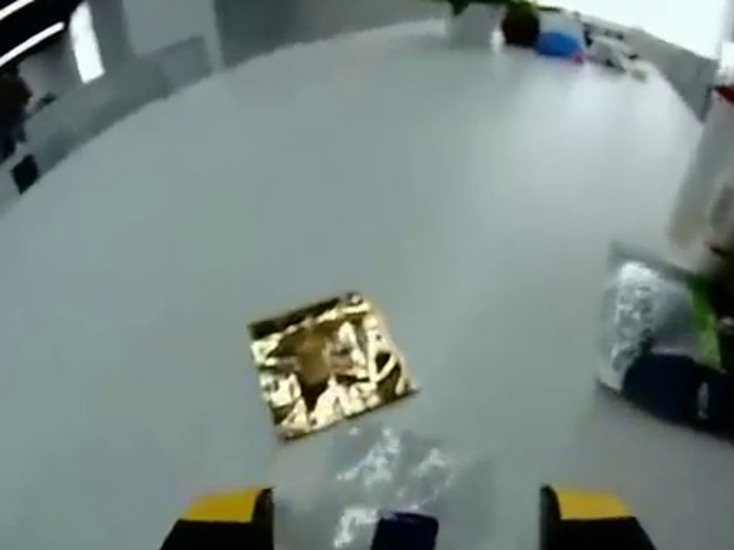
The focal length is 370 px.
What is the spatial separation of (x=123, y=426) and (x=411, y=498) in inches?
5.57

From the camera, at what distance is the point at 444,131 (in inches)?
13.28

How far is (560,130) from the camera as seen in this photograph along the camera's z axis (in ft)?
1.130

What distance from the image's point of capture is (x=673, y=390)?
124mm

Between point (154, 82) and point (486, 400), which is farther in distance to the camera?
point (154, 82)

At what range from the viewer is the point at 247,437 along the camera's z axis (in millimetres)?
137

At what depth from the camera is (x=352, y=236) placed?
0.735 ft

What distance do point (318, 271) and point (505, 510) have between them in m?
0.151

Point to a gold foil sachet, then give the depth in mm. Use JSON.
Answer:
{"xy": [324, 365], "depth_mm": 160}

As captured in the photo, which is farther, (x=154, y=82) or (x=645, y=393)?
(x=154, y=82)

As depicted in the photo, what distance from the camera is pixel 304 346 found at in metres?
0.168

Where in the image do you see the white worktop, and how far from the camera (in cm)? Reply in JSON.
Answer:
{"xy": [324, 199], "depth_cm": 25.9}

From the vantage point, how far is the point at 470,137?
0.324 m

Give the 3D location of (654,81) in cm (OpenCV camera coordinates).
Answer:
(81.8, -62.6, 74.3)

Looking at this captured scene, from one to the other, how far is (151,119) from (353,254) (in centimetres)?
63.3

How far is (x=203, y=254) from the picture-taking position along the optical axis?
0.759 ft

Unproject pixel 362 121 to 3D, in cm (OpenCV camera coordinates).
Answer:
(-0.7, -16.4, 37.2)

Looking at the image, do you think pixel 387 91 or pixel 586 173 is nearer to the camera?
pixel 586 173

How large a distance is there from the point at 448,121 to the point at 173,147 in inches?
13.13

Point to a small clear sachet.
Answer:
(394, 517)
